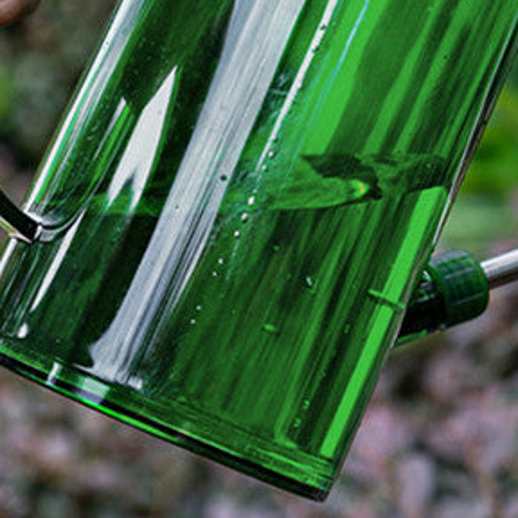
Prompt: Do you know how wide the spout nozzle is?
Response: approx. 1.8 cm

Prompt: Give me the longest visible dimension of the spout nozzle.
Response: approx. 3.0 cm

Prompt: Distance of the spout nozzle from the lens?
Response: approx. 51.1 cm

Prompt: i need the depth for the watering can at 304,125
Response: approx. 47.8 cm

